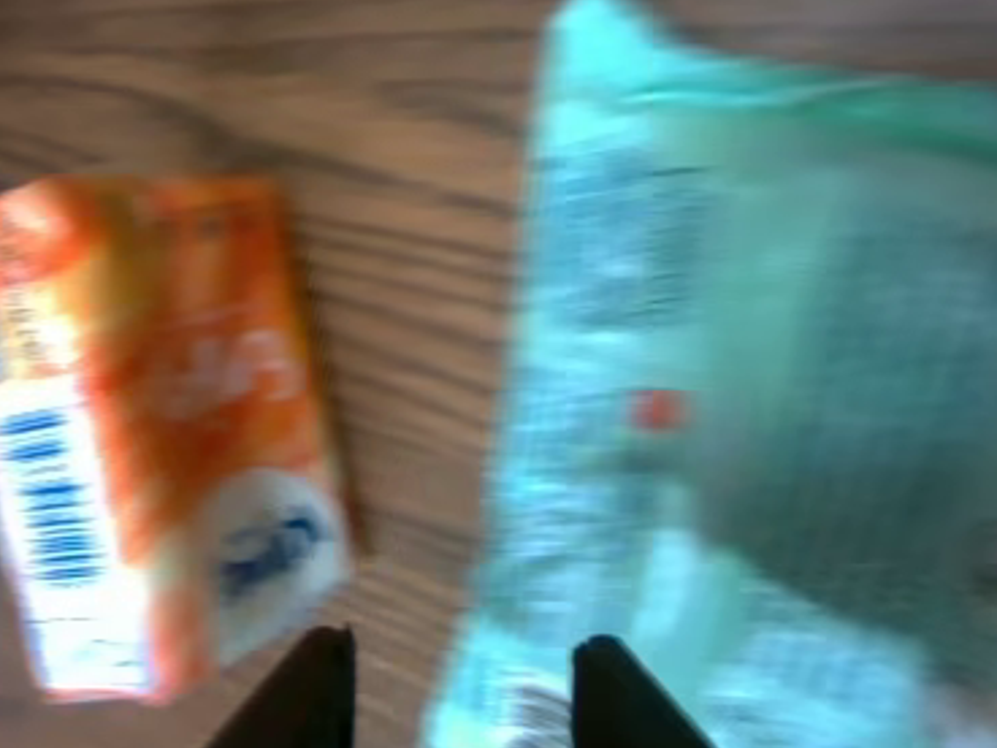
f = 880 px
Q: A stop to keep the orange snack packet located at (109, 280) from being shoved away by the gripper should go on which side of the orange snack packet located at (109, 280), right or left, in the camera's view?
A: left
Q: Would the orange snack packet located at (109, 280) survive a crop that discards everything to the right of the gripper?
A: yes
